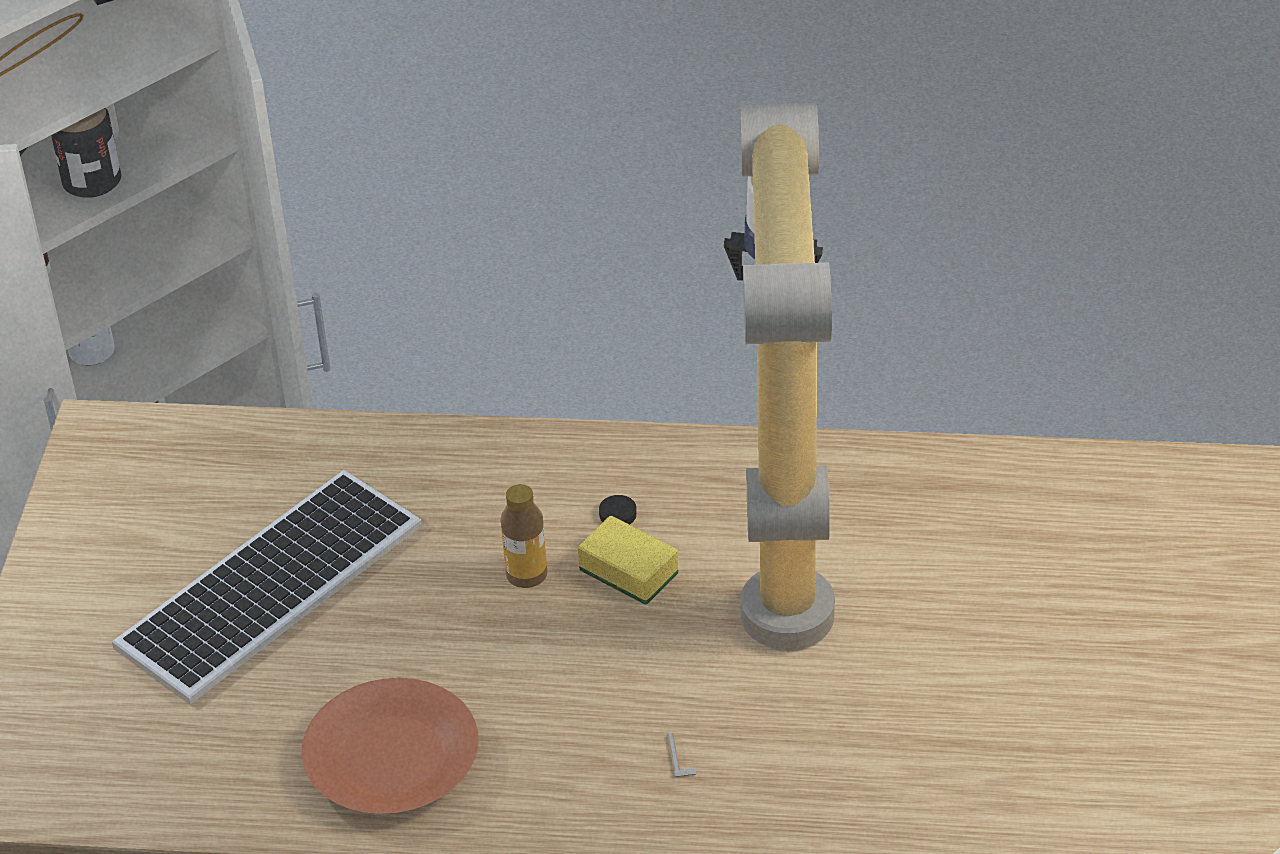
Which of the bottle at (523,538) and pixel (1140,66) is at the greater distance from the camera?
Pixel (1140,66) is further away.
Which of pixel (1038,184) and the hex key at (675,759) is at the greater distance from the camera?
Pixel (1038,184) is further away.
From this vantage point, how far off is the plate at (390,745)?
Roughly 3.04 metres.
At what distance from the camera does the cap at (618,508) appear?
I'd estimate 3.28 metres.
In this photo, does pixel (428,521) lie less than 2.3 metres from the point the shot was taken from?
No
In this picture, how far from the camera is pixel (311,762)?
Roughly 3.01 metres.
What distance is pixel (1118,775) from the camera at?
2.98 metres or so.
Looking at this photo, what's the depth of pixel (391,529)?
Around 3.26 metres.
